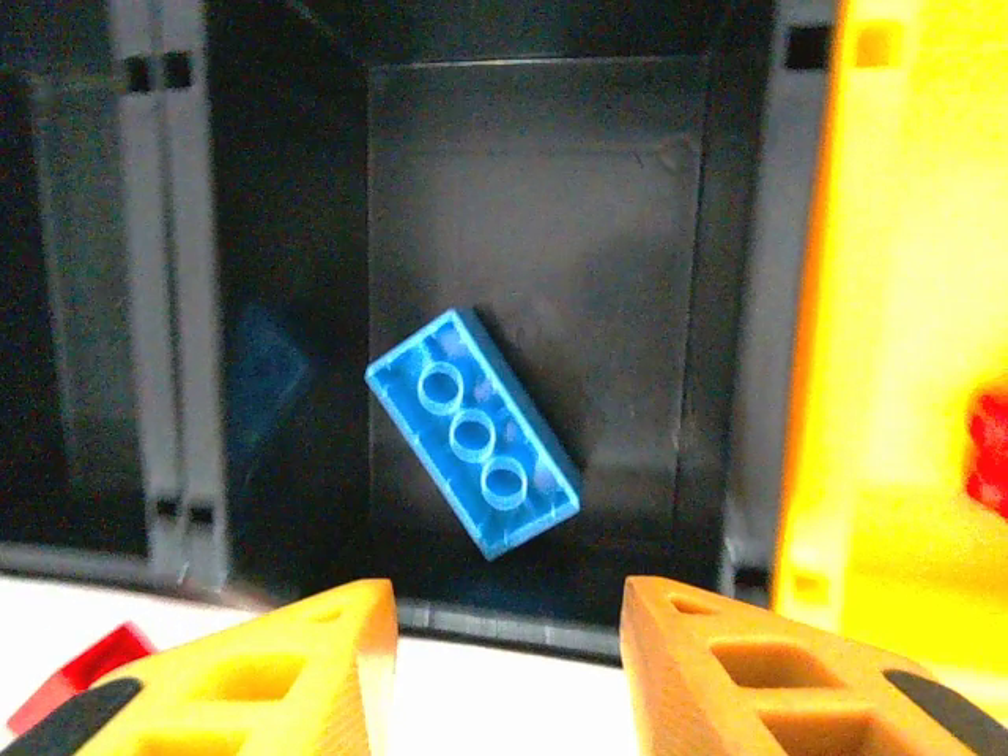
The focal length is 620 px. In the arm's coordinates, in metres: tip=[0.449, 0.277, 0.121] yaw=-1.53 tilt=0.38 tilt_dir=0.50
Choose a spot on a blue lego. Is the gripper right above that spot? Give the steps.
Blue lego: at (474, 430)
Spot straight below the gripper: (556, 471)
Error right in the image ≈ -0.024 m
Error up in the image ≈ 0.011 m
Image right, in the arm's axes = (cos(yaw), sin(yaw)) = (cos(-1.53), sin(-1.53)) = (0.041, -0.999)
Image up, in the arm's axes = (-sin(yaw), cos(yaw)) = (0.999, 0.041)
Move = error right · image right + error up · image up = -0.024 · (0.041, -0.999) + 0.011 · (0.999, 0.041) = (0.010, 0.024) m
Goal = tip + move = (0.449, 0.277) + (0.010, 0.024) = (0.459, 0.301) m
Length of the move = √(0.010² + 0.024²) = 0.026 m
Lined up (within 0.02 m)? 0.026 ≥ 0.02, so no
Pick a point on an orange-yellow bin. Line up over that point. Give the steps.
Orange-yellow bin: at (898, 315)
Spot straight below the gripper: (556, 471)
Error right in the image ≈ 0.092 m
Error up in the image ≈ 0.041 m
Image right, in the arm's axes = (cos(yaw), sin(yaw)) = (cos(-1.53), sin(-1.53)) = (0.041, -0.999)
Image up, in the arm's axes = (-sin(yaw), cos(yaw)) = (0.999, 0.041)
Move = error right · image right + error up · image up = 0.092 · (0.041, -0.999) + 0.041 · (0.999, 0.041) = (0.045, -0.090) m
Goal = tip + move = (0.449, 0.277) + (0.045, -0.090) = (0.494, 0.187) m
Length of the move = √(0.045² + (-0.090)²) = 0.101 m
Lined up before the move (within 0.02 m)? 0.101 ≥ 0.02, so no
